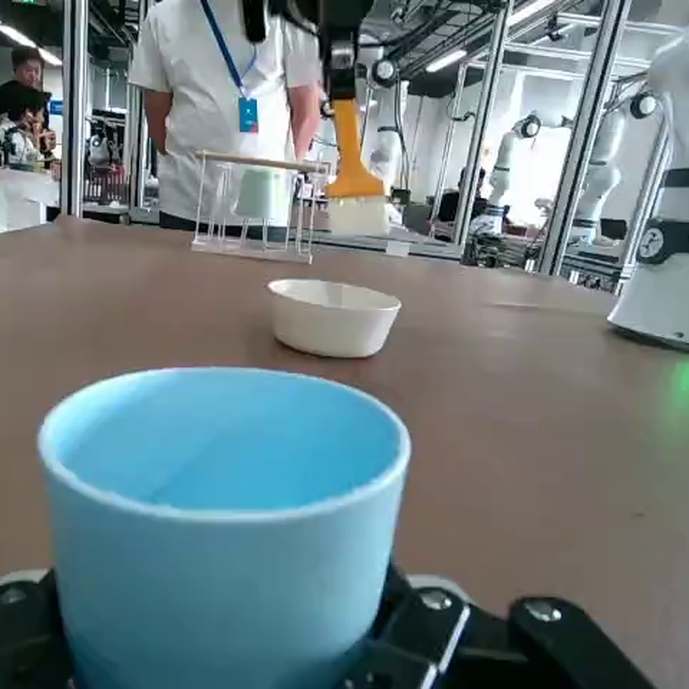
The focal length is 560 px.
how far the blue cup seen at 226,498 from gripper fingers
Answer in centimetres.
around 2.1 centimetres

